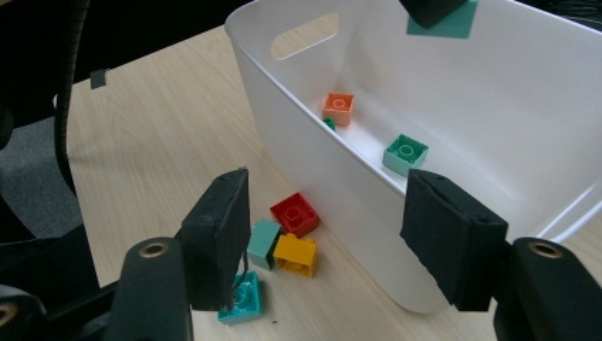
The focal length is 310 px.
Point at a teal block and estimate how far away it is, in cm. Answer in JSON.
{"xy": [403, 155], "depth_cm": 30.0}
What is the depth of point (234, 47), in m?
0.227
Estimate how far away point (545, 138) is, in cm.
24.1
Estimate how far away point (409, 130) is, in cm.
34.4
